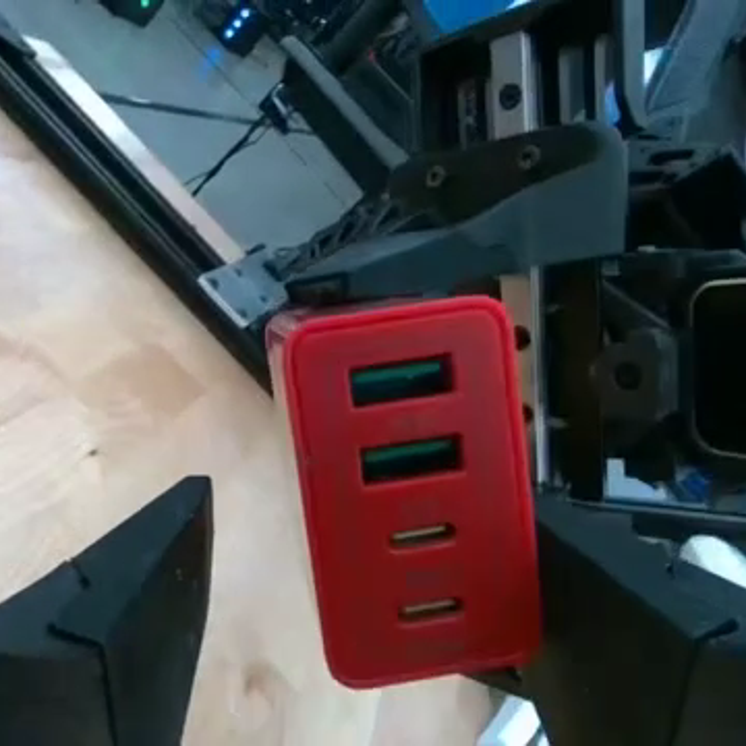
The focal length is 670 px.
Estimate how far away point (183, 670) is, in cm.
8.7
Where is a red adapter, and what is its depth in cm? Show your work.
Position in the image: (394, 374)
Edges: (385, 307), (442, 674)
Span in the image = sqrt((442 - 385)**2 + (674 - 307)**2) = 371 px
Physical span ~ 4.5 cm
Depth = focal length * physical span / span in the image = 670 * 4.5 / 371 = 8.1 cm
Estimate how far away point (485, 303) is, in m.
0.08
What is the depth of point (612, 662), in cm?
7.0
